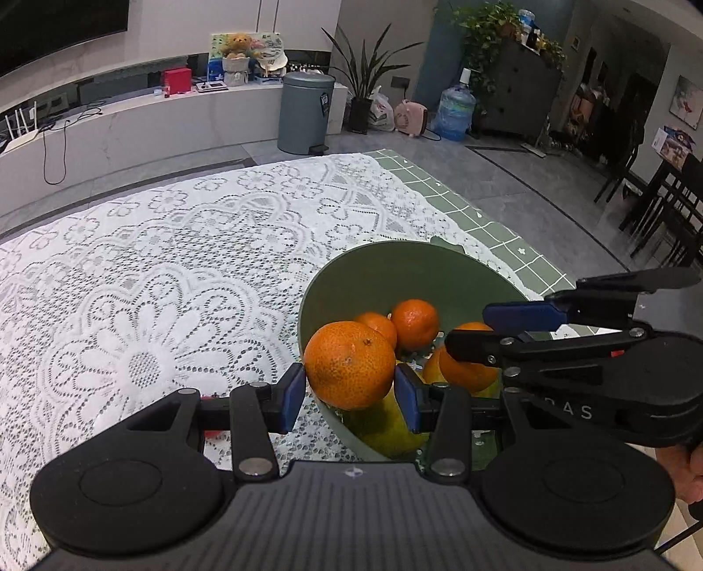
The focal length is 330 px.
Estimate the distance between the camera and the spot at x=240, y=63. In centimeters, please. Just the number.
131.0
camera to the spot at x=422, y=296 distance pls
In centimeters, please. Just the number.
29.9
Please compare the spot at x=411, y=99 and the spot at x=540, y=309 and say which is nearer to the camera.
spot at x=540, y=309
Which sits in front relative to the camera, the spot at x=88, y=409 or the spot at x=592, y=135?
spot at x=88, y=409
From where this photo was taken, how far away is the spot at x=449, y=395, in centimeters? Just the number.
9.8
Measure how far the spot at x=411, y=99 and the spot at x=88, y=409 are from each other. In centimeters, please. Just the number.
261.3
